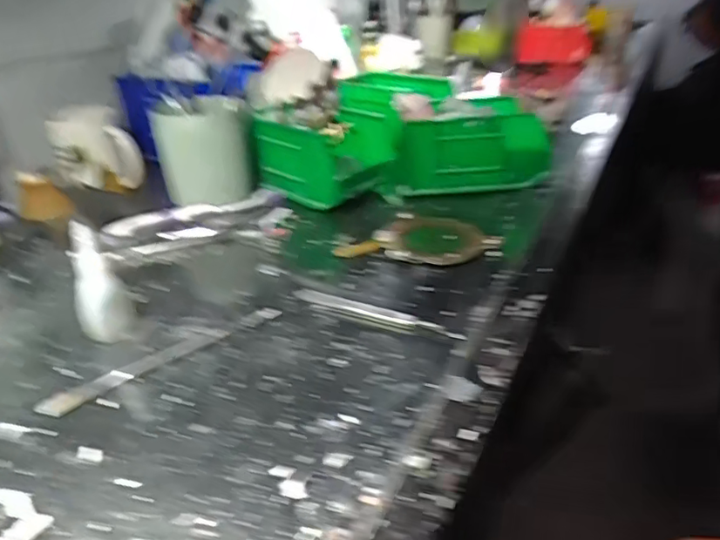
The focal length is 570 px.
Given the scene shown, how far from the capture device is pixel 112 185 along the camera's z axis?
671 mm

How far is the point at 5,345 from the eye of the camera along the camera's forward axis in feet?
1.390

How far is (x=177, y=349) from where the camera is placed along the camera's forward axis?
1.347 ft

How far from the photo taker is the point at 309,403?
351 mm

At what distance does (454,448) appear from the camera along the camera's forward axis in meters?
0.316

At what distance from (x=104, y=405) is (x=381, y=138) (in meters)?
0.400

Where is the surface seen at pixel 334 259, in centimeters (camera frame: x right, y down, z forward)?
(-2.4, -0.9, 51.7)

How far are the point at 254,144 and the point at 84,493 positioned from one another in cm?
42.1

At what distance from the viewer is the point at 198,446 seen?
327mm

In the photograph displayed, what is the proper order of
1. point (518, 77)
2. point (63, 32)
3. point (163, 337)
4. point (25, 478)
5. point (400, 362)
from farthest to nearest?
point (518, 77)
point (63, 32)
point (163, 337)
point (400, 362)
point (25, 478)

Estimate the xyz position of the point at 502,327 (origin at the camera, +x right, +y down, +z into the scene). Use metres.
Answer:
(0.104, 0.042, 0.413)

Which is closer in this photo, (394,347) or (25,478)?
(25,478)

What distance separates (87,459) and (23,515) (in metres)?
0.040

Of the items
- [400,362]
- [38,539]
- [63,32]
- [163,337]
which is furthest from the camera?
[63,32]

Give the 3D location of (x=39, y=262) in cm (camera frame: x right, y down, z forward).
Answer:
(-30.7, -0.7, 54.2)

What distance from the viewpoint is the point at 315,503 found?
0.941 ft

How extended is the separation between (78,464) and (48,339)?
14.7 centimetres

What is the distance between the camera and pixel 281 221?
591 millimetres

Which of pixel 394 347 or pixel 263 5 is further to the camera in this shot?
pixel 263 5

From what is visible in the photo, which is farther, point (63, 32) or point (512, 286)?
point (63, 32)

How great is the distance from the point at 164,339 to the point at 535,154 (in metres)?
0.434

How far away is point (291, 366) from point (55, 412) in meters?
0.150

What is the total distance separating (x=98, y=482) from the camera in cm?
30.6
